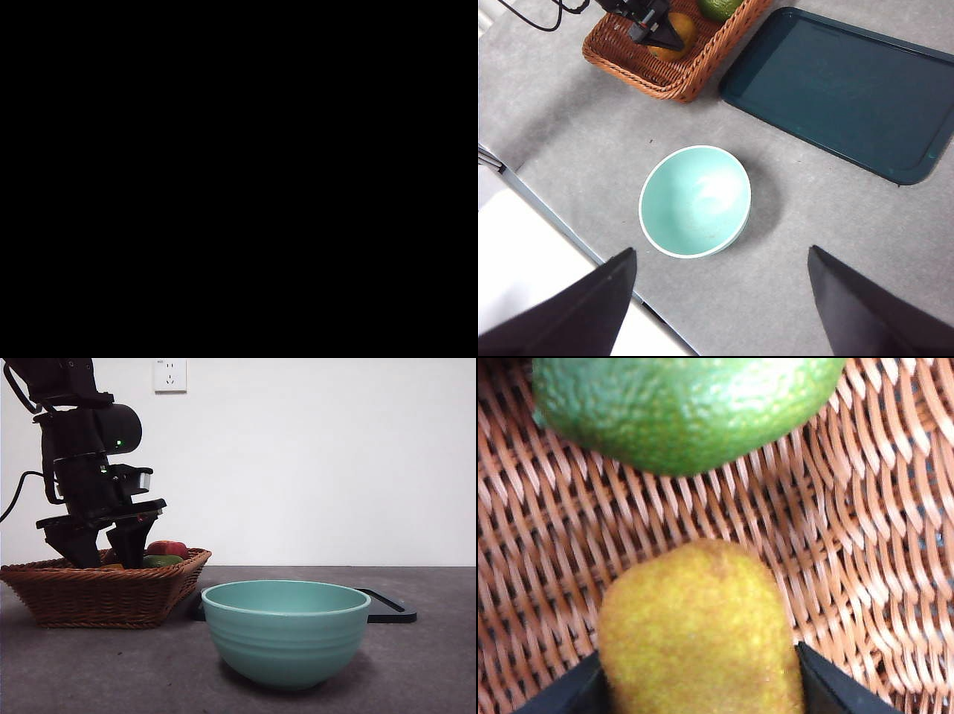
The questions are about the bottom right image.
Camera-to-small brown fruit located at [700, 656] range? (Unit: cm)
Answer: 9.7
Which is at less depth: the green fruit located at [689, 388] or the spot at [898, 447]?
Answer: green fruit located at [689, 388]
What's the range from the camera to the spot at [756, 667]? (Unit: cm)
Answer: 9.9
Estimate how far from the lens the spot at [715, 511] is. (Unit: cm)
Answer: 14.7
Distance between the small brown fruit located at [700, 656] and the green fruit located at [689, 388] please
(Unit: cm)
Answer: 6.1
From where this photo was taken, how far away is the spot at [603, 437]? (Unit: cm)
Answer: 10.6
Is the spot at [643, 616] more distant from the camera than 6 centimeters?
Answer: Yes
